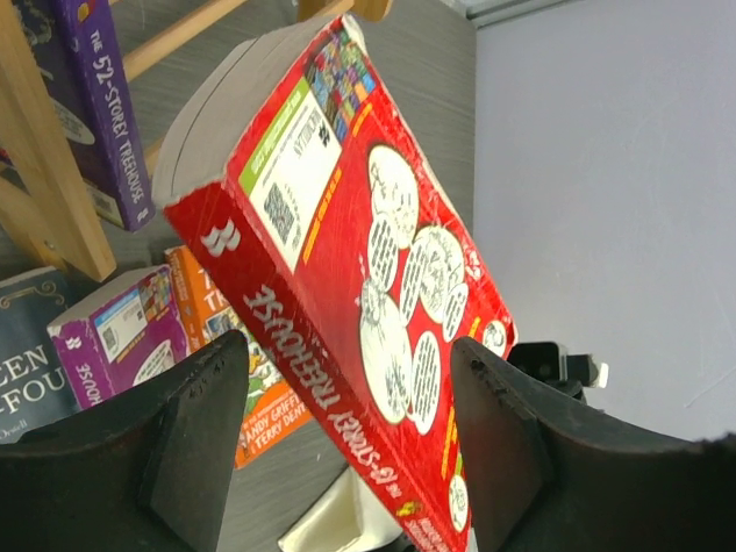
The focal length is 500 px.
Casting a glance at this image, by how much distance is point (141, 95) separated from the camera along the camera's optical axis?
0.406 m

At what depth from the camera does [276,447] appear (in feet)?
1.736

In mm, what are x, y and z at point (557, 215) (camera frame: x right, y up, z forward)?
(290, 93, 777)

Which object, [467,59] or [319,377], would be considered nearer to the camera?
[319,377]

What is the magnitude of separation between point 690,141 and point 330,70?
659 mm

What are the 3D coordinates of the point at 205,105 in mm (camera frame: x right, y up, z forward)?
(-47, 49, 142)

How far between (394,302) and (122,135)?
0.152 metres

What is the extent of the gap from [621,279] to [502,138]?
28.8cm

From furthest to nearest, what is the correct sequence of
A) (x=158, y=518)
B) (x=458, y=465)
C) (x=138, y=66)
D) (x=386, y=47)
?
1. (x=386, y=47)
2. (x=138, y=66)
3. (x=458, y=465)
4. (x=158, y=518)

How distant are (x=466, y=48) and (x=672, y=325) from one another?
513mm

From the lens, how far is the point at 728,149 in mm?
639

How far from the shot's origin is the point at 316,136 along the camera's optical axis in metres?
0.157

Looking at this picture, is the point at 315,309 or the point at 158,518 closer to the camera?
the point at 158,518

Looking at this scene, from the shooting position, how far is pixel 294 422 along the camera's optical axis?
491mm

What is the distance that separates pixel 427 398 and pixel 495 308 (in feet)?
0.293

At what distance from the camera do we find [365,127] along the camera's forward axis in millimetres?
198

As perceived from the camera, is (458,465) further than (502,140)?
No

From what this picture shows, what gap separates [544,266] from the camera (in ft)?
2.598

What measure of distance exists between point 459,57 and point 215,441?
0.793m

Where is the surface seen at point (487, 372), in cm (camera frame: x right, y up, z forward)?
(2.5, -2.0, 10.5)

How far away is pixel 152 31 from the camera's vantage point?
412 mm

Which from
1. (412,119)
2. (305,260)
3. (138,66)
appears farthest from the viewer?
(412,119)

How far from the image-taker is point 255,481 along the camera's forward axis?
1.675 feet
